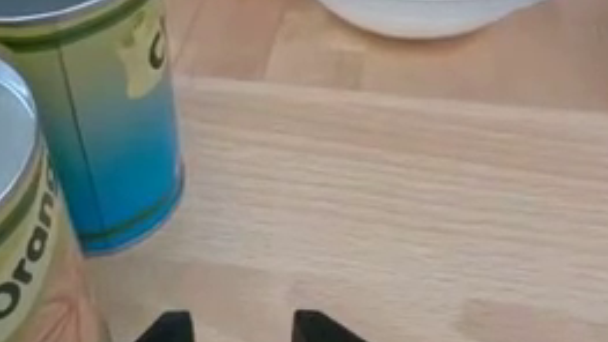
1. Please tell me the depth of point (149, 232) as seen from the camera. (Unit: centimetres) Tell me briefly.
The z-distance from the camera to point (149, 232) is 25.6 cm.
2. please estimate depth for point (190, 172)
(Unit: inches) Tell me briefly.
Along the camera's viewing axis, point (190, 172) is 10.9 in out.
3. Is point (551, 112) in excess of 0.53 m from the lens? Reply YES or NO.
NO
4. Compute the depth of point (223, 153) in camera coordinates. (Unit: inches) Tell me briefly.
Looking through the camera, point (223, 153) is about 11.2 in away.
